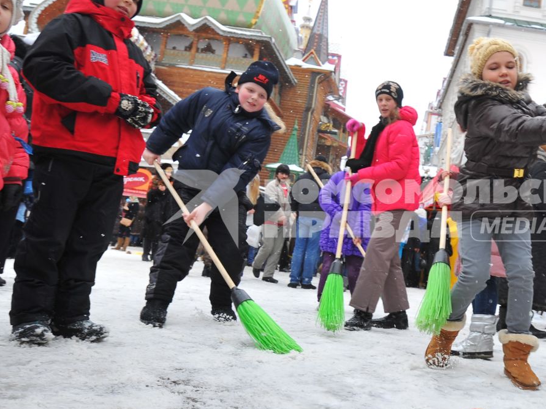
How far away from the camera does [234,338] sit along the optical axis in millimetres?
3724

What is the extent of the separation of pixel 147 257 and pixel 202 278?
9.83ft

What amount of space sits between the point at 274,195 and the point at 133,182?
9.61 m

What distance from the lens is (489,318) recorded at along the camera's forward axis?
3.62 meters

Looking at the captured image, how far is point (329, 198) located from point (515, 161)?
13.2ft

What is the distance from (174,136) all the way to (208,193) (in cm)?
53

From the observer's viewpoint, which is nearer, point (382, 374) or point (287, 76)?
point (382, 374)

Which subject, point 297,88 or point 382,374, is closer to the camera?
point 382,374

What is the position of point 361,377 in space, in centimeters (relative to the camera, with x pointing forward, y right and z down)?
(284, 43, 84)

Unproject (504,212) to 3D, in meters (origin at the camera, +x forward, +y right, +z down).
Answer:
(3.05, 1.25, 0.04)

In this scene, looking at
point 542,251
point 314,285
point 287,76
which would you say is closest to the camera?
point 542,251

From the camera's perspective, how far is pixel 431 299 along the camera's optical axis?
363 cm

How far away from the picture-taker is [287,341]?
339 centimetres

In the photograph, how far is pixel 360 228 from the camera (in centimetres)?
596

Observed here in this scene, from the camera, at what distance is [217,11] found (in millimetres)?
25777

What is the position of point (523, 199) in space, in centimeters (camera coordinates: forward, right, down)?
(302, 135, -3)

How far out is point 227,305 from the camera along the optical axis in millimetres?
4485

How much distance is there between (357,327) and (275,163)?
69.1ft

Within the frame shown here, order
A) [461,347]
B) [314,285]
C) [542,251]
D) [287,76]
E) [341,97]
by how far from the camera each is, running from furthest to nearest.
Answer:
[341,97] > [287,76] > [314,285] > [542,251] > [461,347]

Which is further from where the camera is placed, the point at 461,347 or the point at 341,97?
the point at 341,97

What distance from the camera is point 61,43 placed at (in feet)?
10.5

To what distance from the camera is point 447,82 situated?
3641cm

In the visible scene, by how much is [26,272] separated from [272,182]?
700 centimetres
